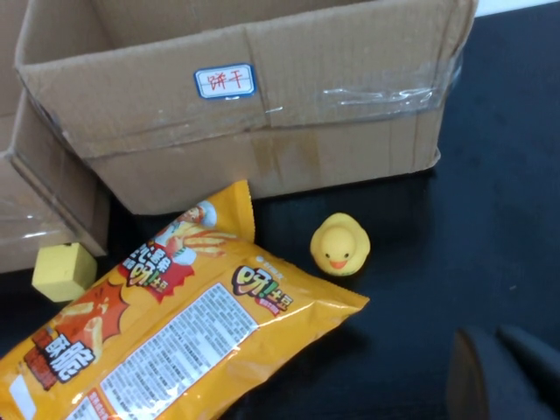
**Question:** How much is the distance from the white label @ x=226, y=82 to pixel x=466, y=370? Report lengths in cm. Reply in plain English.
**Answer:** The distance of the white label @ x=226, y=82 from pixel x=466, y=370 is about 28.1 centimetres.

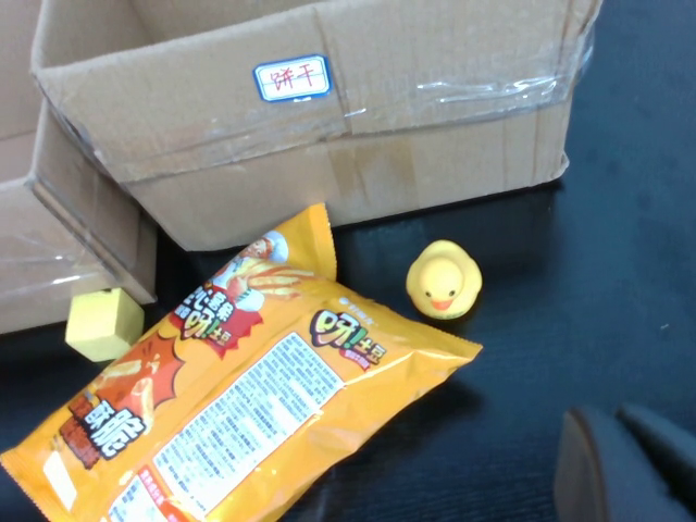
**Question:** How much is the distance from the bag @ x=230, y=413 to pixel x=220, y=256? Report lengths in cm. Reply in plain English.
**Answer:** The distance of the bag @ x=230, y=413 from pixel x=220, y=256 is about 16.8 centimetres.

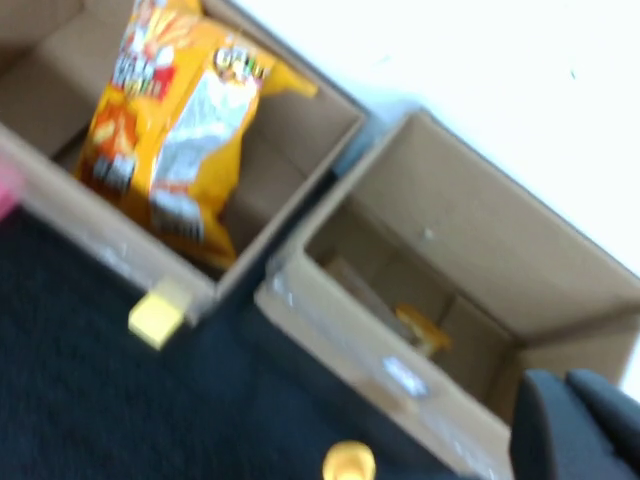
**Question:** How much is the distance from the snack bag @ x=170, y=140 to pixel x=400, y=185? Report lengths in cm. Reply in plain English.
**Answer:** The distance of the snack bag @ x=170, y=140 from pixel x=400, y=185 is about 22.6 centimetres.

